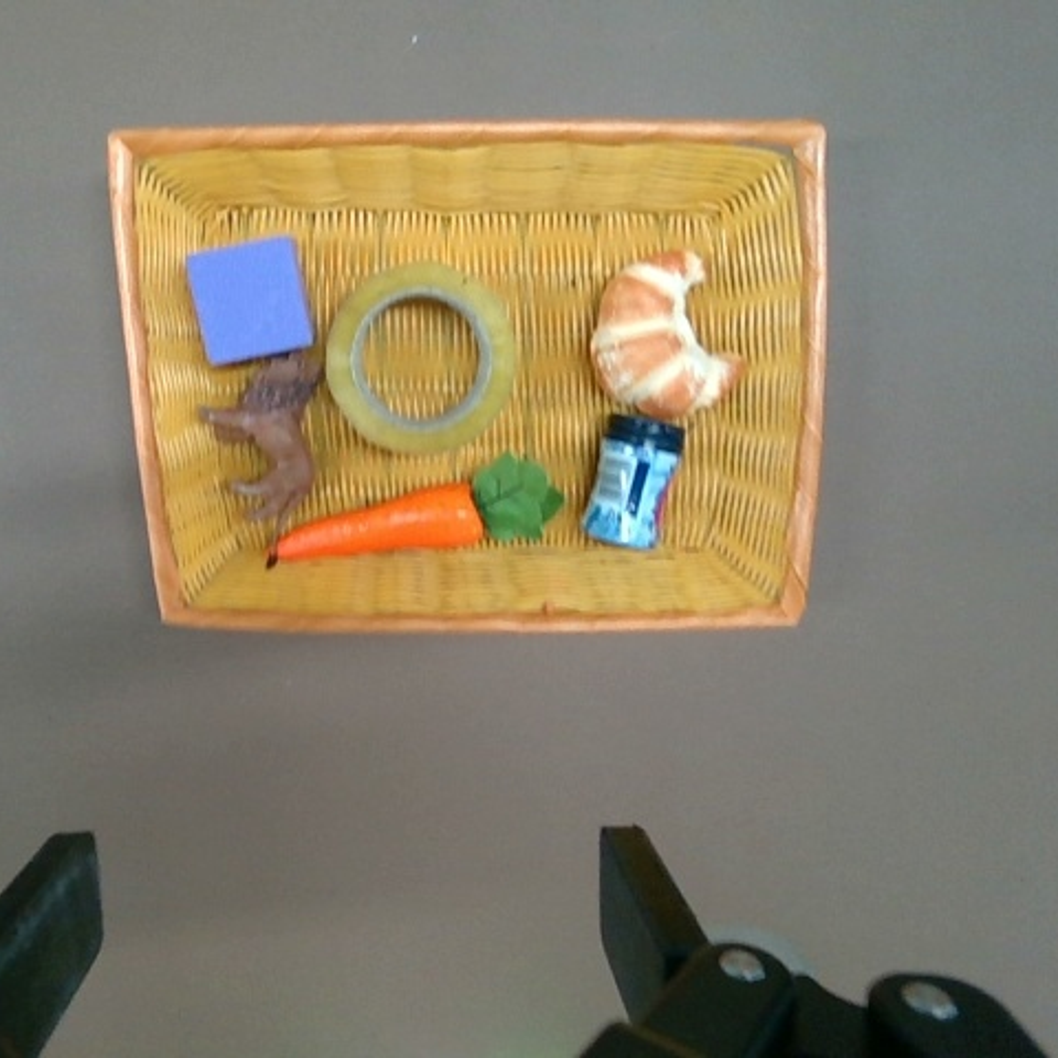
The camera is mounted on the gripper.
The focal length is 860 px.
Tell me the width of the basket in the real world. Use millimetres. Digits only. 396
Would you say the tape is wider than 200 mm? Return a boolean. False
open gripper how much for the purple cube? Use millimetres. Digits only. 60
